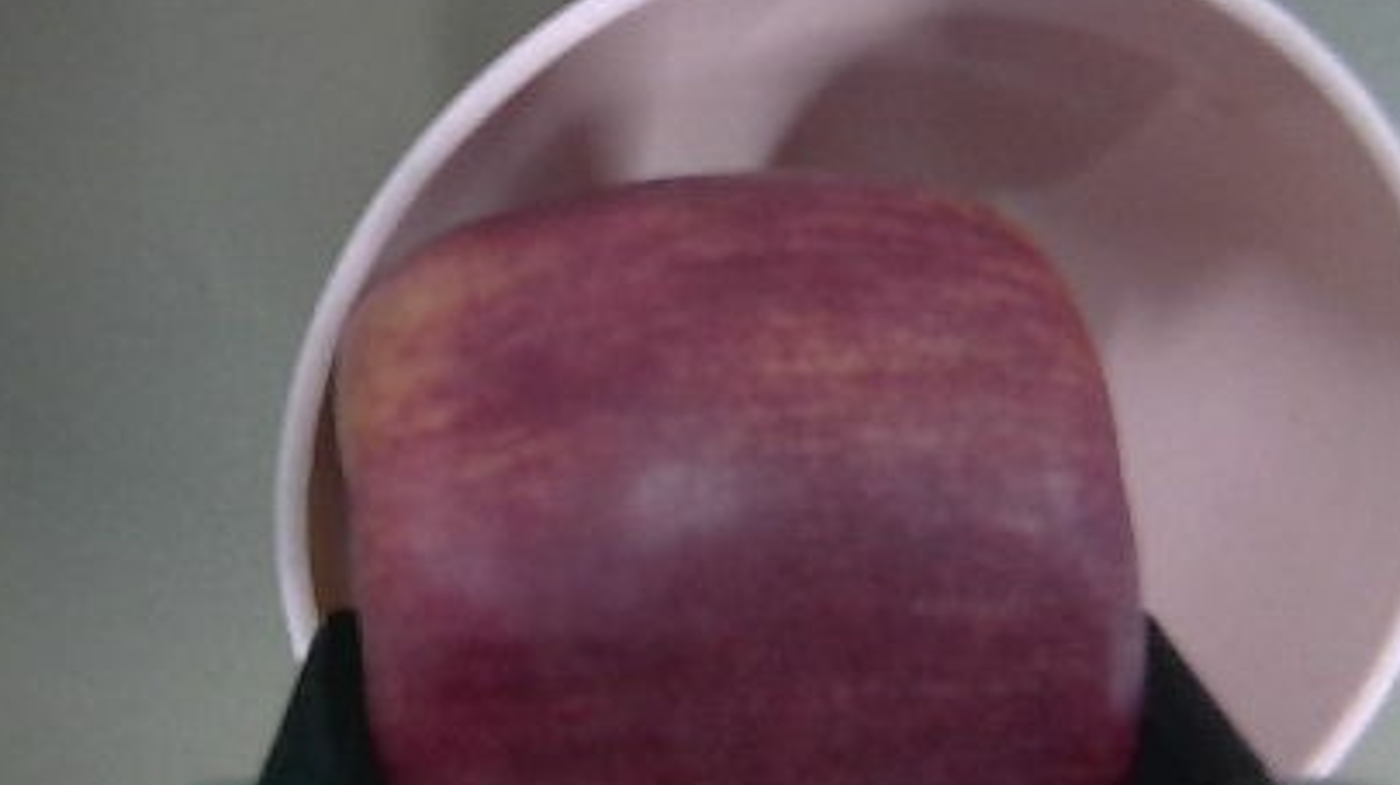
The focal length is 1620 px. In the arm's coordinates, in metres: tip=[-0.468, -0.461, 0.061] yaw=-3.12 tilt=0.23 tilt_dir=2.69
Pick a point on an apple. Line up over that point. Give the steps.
Apple: pixel (741, 555)
Going straight down, the gripper lands at: (735, 698)
Gap right in the picture ≈ -0.006 m
Gap up in the picture ≈ 0.030 m
Picture right, in the arm's axes = (cos(yaw), sin(yaw)) = (cos(-3.12), sin(-3.12)) = (-1.000, -0.022)
Picture up, in the arm's axes = (-sin(yaw), cos(yaw)) = (0.022, -1.000)
Move = gap right × picture right + gap up × picture up = -0.006 × (-1.000, -0.022) + 0.030 × (0.022, -1.000) = (0.007, -0.030) m
Target = tip + move = (-0.468, -0.461) + (0.007, -0.030) = (-0.461, -0.491) m
Distance to move = √(0.007² + (-0.030)²) = 0.031 m
Already lined up (within 0.02 m)? 0.031 ≥ 0.02, so no
